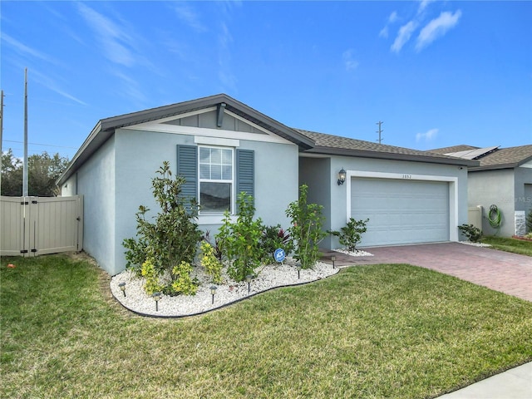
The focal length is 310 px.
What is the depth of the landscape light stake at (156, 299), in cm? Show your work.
Endpoints: (156, 291), (156, 311)
Real size ≈ 29.2 cm
Size in the image = 311 - 291 = 20 px
Distance = focal length * real size / size in the image = 310 * 29.2 / 20 = 452.6 cm
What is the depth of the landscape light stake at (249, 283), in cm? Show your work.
Endpoints: (250, 274), (248, 293)
Real size ≈ 32.4 cm
Size in the image = sqrt((250 - 248)^2 + (293 - 274)^2) = 19 px
Distance = focal length * real size / size in the image = 310 * 32.4 / 19 = 528.6 cm
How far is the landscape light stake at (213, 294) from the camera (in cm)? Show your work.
Endpoints: (213, 285), (213, 304)
Real size ≈ 29.9 cm
Size in the image = 304 - 285 = 19 px
Distance = focal length * real size / size in the image = 310 * 29.9 / 19 = 487.8 cm
